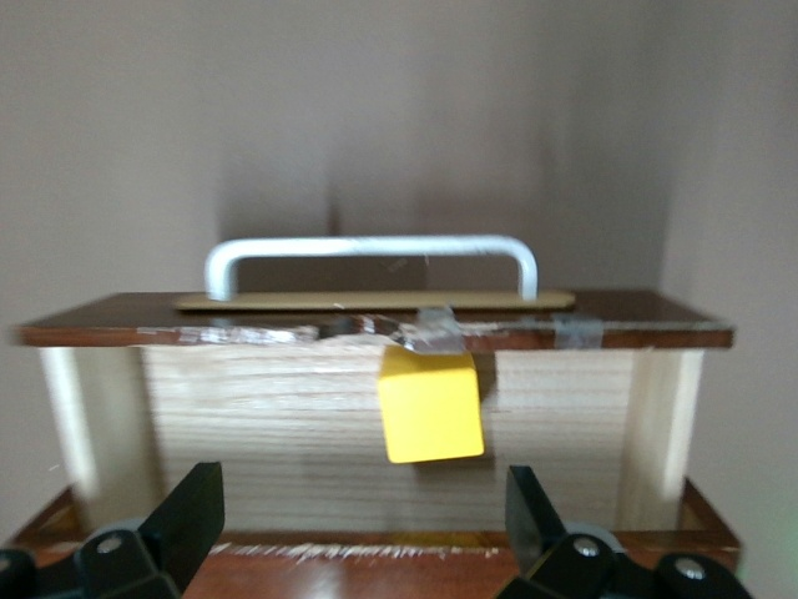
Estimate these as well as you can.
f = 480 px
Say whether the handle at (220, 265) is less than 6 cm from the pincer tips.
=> No
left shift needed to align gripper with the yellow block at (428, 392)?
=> No
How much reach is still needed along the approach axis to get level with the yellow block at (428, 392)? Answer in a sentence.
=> Moving straight along its axis, the tool tip reaches the level of the yellow block at (428, 392) after 7.3 cm.
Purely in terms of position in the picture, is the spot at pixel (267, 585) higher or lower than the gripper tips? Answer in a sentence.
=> In the picture, the spot at pixel (267, 585) appears lower than the gripper tips.
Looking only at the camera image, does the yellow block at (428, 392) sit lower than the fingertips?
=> No.
